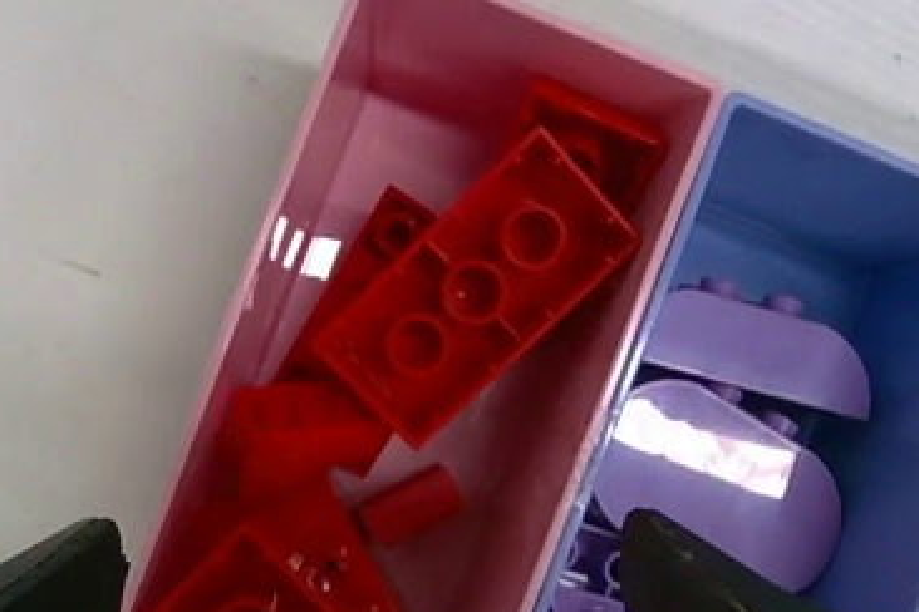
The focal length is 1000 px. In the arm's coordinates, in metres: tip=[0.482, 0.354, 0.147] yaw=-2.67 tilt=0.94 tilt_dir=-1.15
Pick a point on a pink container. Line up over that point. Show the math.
Pink container: pixel (435, 56)
Where the gripper would land: (361, 517)
Offset right in the picture ≈ 0.018 m
Offset up in the picture ≈ 0.101 m
Picture right, in the arm's axes = (cos(yaw), sin(yaw)) = (cos(-2.67), sin(-2.67)) = (-0.891, -0.454)
Picture up, in the arm's axes = (-sin(yaw), cos(yaw)) = (0.454, -0.891)
Move = offset right × picture right + offset up × picture up = 0.018 × (-0.891, -0.454) + 0.101 × (0.454, -0.891) = (0.030, -0.098) m
New position = tip + move = (0.482, 0.354) + (0.030, -0.098) = (0.512, 0.256) m
Length of the move = √(0.030² + (-0.098)²) = 0.102 m
Lined up before moving (within 0.02 m)? 0.102 ≥ 0.02, so no
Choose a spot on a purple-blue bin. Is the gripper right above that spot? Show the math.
Purple-blue bin: pixel (915, 274)
Where the gripper would land: (361, 517)
Offset right in the picture ≈ 0.132 m
Offset up in the picture ≈ 0.055 m
Picture right, in the arm's axes = (cos(yaw), sin(yaw)) = (cos(-2.67), sin(-2.67)) = (-0.891, -0.454)
Picture up, in the arm's axes = (-sin(yaw), cos(yaw)) = (0.454, -0.891)
Move = offset right × picture right + offset up × picture up = 0.132 × (-0.891, -0.454) + 0.055 × (0.454, -0.891) = (-0.093, -0.109) m
New position = tip + move = (0.482, 0.354) + (-0.093, -0.109) = (0.389, 0.245) m
Length of the move = √((-0.093)² + (-0.109)²) = 0.143 m
Lined up (within 0.02 m)? 0.143 ≥ 0.02, so no
